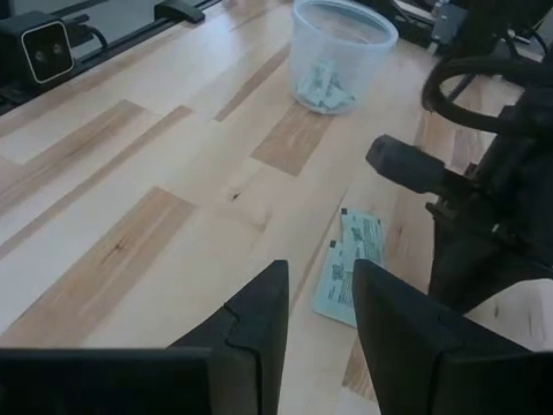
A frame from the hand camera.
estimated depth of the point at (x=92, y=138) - 31 cm
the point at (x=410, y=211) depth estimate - 32 cm
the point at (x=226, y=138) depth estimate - 34 cm
